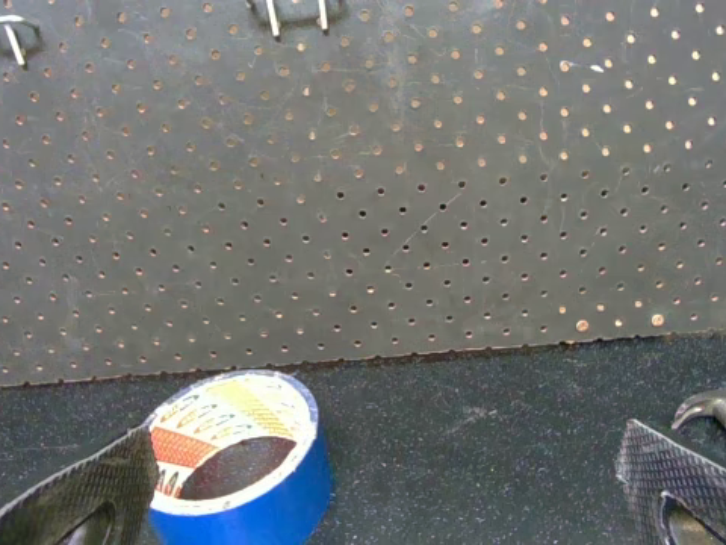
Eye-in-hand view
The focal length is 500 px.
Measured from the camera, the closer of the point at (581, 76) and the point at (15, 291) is the point at (581, 76).
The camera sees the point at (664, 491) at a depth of 0.08 meters.
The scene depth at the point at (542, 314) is 0.33 meters.
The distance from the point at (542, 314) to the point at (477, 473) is 0.12 meters.
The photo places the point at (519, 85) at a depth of 0.29 meters.
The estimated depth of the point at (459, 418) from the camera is 0.30 meters.
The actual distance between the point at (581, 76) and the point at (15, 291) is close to 0.40 meters.
